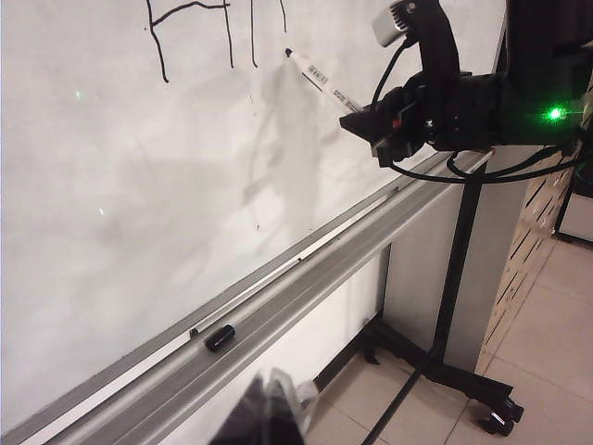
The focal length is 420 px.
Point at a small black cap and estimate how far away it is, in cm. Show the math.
Pixel: (220, 336)
Opposite edges: (206, 349), (234, 329)
Size in pixels = sqrt((234 - 206)^2 + (349 - 329)^2) = 34 px
Physical size ≈ 3.7 cm
Depth = focal length * physical size / size in pixels = 420 * 3.7 / 34 = 45.7 cm
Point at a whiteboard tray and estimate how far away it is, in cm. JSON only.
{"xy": [305, 287], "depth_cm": 55.5}
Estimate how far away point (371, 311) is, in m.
1.68
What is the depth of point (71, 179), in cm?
30.6
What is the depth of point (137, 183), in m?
0.35
